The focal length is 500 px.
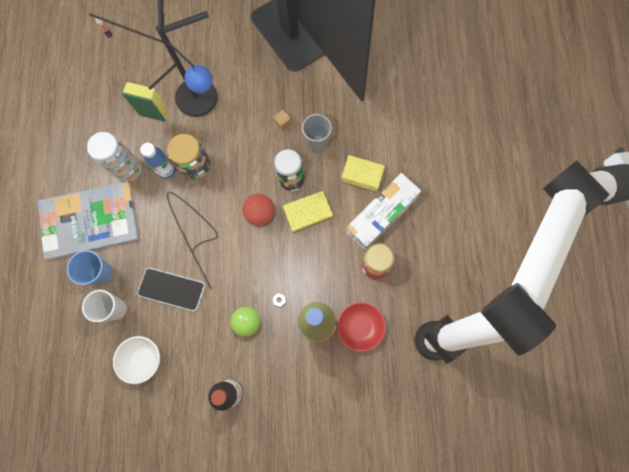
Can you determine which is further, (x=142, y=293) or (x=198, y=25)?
(x=198, y=25)

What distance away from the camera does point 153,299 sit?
1.22m

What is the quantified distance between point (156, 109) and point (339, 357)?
0.72 meters

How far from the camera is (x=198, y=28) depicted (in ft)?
4.57

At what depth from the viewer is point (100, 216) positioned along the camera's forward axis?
126.7 cm

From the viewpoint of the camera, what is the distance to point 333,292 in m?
1.21

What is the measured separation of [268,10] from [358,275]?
768 millimetres

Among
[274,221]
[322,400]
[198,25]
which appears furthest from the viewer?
[198,25]

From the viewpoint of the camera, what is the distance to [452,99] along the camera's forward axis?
4.317ft

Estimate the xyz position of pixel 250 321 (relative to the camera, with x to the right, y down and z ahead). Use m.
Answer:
(-0.144, 0.193, 1.145)

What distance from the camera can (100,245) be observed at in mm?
1250

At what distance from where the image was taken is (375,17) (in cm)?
138.1

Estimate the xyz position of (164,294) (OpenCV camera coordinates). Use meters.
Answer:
(-0.355, 0.138, 1.220)

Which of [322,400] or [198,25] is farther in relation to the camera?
[198,25]

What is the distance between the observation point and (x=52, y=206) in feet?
4.19

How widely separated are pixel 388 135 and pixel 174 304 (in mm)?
680

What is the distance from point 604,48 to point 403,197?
739 mm

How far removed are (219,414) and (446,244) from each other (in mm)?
670

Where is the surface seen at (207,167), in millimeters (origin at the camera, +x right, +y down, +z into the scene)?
(-265, -171, 1275)

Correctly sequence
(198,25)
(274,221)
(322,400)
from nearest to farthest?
(322,400) → (274,221) → (198,25)

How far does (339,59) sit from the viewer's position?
47.36 inches

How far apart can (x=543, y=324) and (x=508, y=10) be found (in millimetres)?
1066

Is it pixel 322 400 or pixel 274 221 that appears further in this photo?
pixel 274 221
